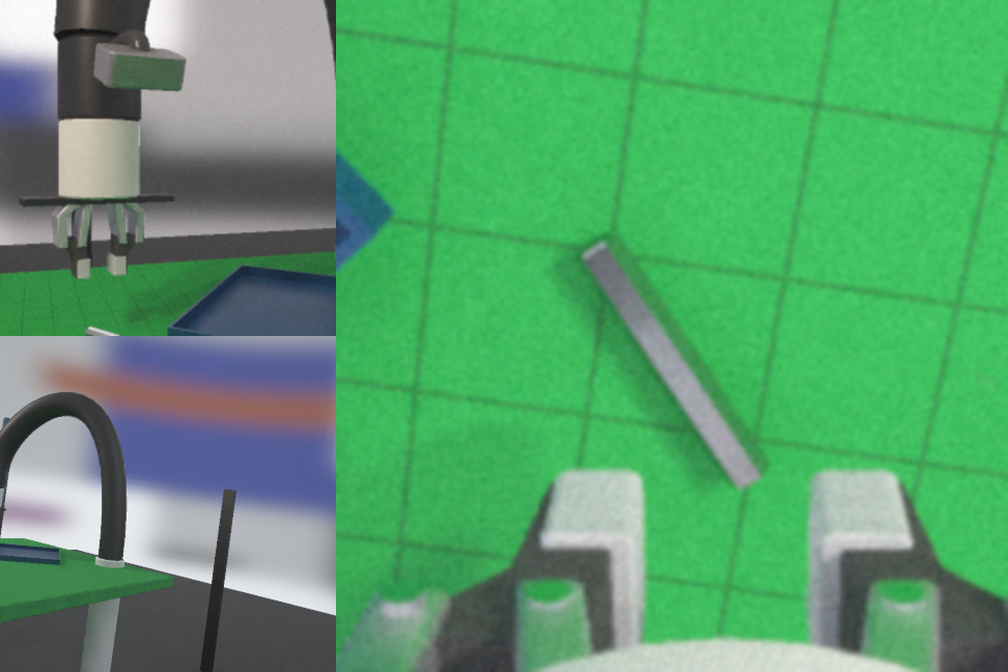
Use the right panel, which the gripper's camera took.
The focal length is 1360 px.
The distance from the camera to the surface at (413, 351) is 22.6 centimeters.
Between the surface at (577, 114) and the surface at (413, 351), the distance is 4.8 centimeters.
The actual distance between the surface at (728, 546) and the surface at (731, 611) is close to 1.3 centimeters.
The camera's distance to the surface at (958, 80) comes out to 20.9 centimeters.
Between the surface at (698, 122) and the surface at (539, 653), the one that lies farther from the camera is the surface at (698, 122).
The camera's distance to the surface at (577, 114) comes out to 21.2 centimeters.
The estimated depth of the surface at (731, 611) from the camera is 24.1 centimeters.
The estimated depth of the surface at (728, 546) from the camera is 23.7 centimeters.
